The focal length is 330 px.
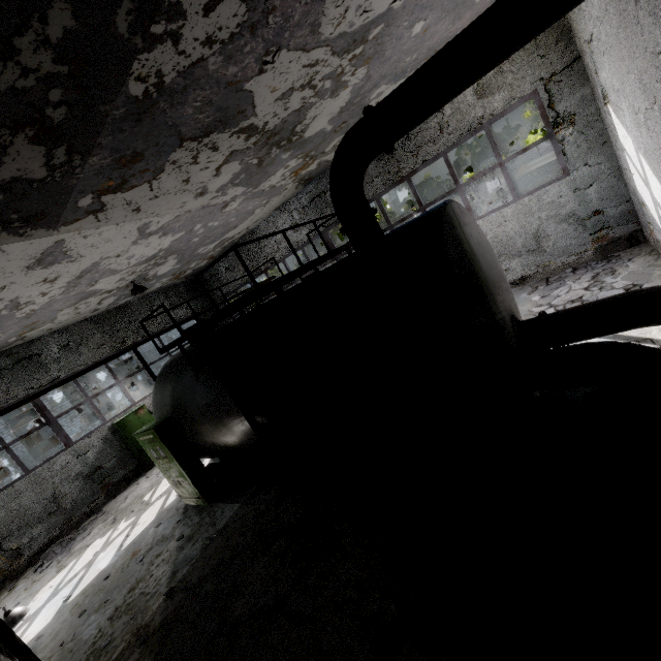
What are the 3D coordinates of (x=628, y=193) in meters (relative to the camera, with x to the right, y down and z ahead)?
(8.04, -3.69, 8.91)

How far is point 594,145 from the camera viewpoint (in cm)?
882

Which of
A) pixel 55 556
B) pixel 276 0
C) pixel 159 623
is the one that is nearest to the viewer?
pixel 276 0

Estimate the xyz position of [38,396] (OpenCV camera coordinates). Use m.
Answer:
(-6.96, 1.56, 7.88)

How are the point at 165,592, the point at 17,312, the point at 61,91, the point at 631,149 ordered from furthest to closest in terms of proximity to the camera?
the point at 17,312
the point at 631,149
the point at 165,592
the point at 61,91

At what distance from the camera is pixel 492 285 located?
5500 mm

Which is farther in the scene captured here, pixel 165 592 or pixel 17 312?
pixel 17 312

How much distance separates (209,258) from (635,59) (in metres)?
15.6

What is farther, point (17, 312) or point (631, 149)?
point (17, 312)

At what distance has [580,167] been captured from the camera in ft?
30.0

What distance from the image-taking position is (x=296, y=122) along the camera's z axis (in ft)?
24.8

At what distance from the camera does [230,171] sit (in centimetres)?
815

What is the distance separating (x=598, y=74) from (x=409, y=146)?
4.89 m

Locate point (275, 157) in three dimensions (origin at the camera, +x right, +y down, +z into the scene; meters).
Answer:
(-1.47, -4.60, 8.80)

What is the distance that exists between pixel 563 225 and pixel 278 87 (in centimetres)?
892

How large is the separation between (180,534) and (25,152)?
8.04 m

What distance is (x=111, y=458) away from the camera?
1356cm

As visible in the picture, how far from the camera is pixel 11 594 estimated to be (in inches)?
385

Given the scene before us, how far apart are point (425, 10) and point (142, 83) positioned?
5306 millimetres

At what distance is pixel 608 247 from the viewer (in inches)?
377

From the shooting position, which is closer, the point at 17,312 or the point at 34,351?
the point at 17,312

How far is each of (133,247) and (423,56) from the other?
9.01m

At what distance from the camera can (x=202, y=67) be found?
450cm
